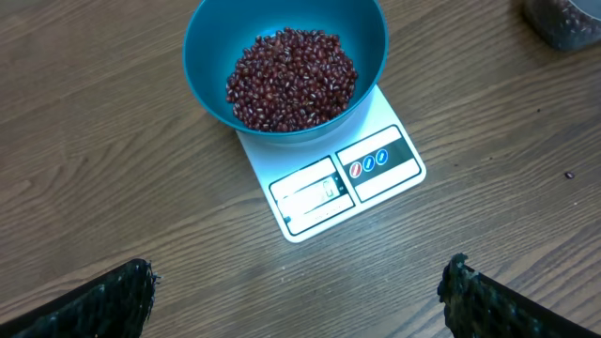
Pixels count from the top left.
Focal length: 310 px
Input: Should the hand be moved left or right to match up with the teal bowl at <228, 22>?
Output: Left, I think.
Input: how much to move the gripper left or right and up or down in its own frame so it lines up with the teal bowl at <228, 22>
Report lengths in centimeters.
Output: You'd move 7 cm left and 7 cm up.
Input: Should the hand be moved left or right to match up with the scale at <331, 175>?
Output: Right, I think.
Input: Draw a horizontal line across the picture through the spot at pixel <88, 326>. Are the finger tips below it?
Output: No.
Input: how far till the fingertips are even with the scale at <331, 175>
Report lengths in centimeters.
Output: 19 cm.
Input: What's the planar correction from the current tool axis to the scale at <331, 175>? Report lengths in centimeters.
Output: Move 3 cm right and 6 cm down.
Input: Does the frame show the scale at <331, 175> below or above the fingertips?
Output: In the frame, the scale at <331, 175> is above the fingertips.
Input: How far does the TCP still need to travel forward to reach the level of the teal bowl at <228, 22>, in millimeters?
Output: About 249 mm along the axis.
